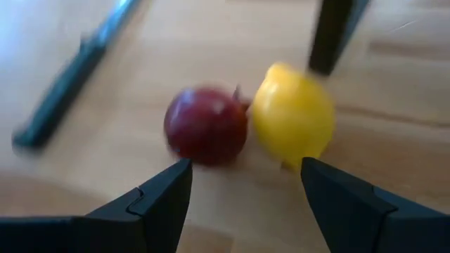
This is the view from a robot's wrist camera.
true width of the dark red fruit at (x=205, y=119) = 0.047 m.
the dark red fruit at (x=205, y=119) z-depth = 0.118 m.
